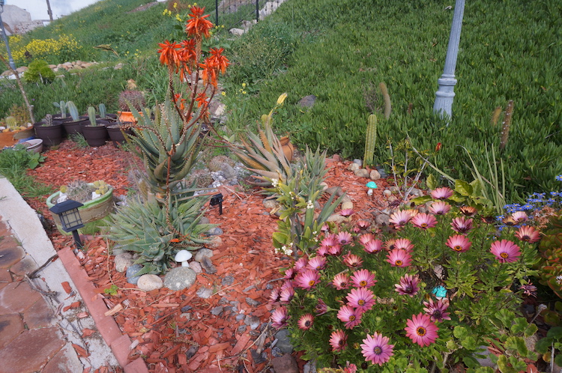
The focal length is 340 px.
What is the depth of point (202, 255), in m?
2.629
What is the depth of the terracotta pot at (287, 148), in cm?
403.5
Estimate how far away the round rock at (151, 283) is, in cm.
234.8
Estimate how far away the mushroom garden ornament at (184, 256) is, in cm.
248.4
